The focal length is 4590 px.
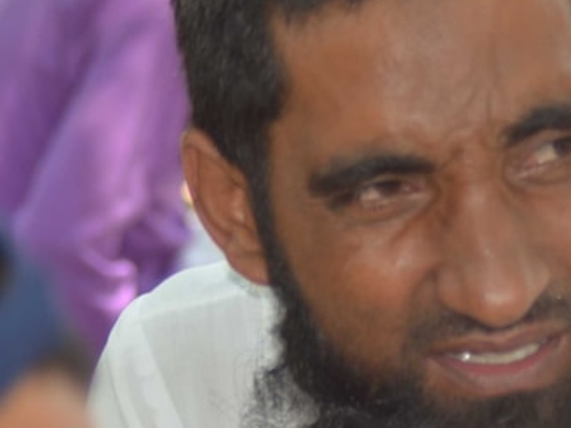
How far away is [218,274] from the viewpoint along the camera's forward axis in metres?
6.48

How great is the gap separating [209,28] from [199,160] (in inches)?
10.6

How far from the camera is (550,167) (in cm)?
543

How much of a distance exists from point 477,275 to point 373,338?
0.36 metres

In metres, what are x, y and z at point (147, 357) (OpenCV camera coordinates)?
(-0.19, 0.20, 6.26)

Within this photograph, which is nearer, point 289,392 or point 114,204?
point 289,392

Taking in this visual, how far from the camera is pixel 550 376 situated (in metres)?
5.41

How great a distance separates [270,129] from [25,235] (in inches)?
115

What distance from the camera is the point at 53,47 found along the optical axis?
880 centimetres

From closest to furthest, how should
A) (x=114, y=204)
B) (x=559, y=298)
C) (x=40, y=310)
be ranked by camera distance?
1. (x=40, y=310)
2. (x=559, y=298)
3. (x=114, y=204)

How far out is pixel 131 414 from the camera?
6155 mm

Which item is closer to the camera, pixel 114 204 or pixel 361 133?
pixel 361 133

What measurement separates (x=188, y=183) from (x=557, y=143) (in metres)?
0.84

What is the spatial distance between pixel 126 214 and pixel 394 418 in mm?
3032

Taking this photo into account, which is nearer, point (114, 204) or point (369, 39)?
point (369, 39)

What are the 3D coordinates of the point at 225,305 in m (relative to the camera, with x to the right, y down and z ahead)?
(-0.08, 0.13, 6.37)

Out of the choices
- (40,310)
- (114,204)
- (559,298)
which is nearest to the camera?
(40,310)

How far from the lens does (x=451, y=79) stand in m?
5.35

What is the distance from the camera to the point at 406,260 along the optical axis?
5486 mm

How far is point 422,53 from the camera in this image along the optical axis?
537cm

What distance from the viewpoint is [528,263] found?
5.31 meters

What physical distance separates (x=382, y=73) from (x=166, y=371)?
972 millimetres

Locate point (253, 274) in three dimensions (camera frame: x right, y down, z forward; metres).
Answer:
(-0.04, 0.08, 6.08)
